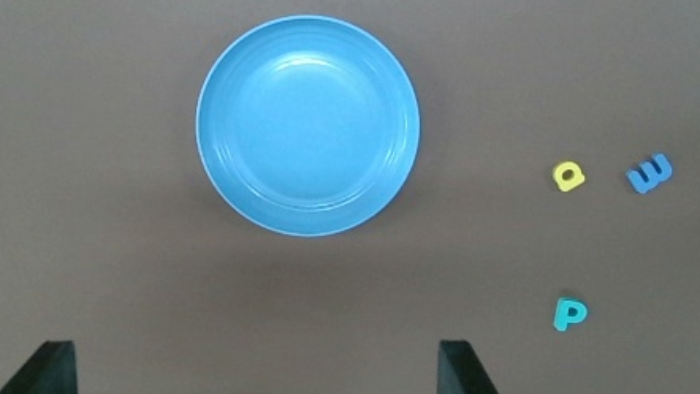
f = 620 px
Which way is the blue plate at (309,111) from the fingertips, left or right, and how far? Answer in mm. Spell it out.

Right by twenty millimetres

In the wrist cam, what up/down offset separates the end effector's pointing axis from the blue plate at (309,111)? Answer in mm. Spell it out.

Up by thirty-seven millimetres

